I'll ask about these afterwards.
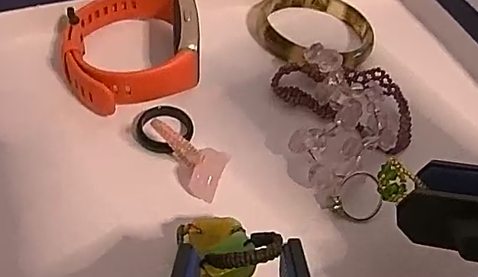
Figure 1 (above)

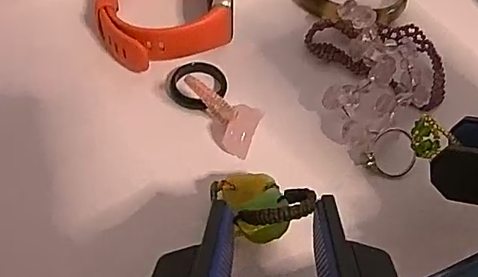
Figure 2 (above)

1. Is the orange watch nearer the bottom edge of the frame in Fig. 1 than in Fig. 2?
yes
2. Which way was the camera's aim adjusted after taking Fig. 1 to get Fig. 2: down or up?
down
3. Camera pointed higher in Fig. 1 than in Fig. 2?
yes
